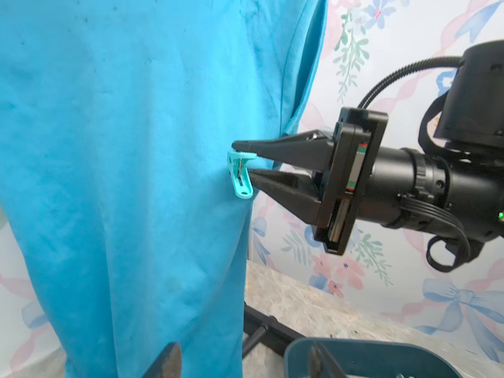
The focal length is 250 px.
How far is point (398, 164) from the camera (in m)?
0.179
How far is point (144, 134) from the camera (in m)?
0.276
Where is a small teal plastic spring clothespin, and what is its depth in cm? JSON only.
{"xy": [240, 172], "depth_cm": 19.9}
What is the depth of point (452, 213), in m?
0.177
